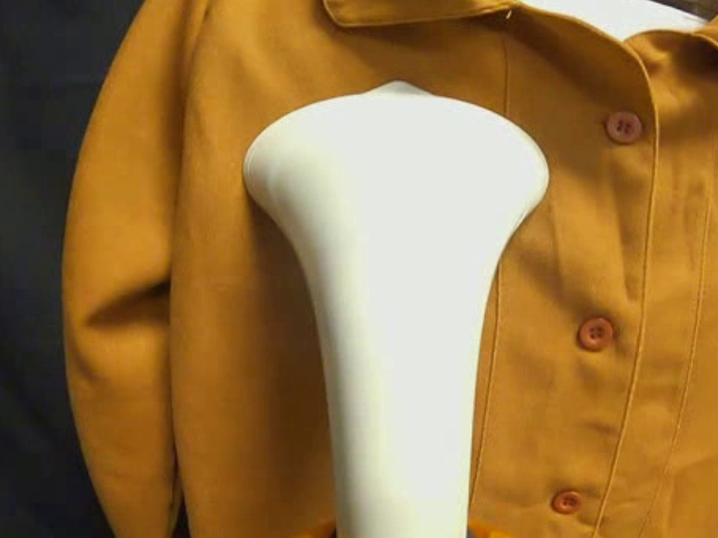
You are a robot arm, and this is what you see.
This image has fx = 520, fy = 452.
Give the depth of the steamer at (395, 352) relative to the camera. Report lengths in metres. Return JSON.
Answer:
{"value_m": 0.116}
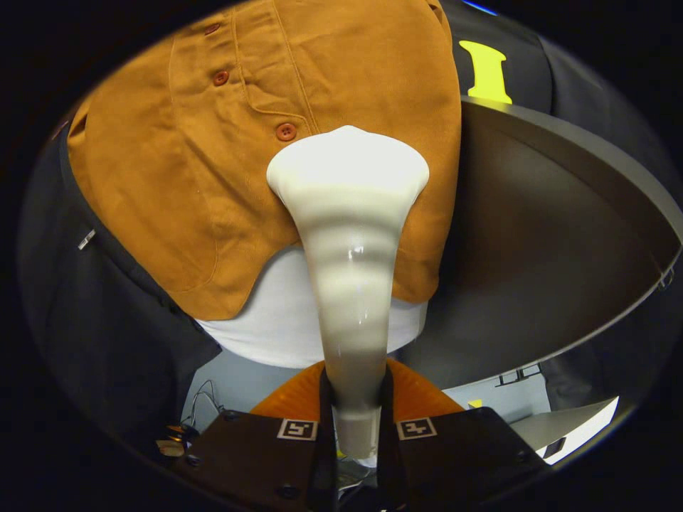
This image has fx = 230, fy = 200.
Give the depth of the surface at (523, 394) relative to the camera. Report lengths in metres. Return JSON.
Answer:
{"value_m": 0.716}
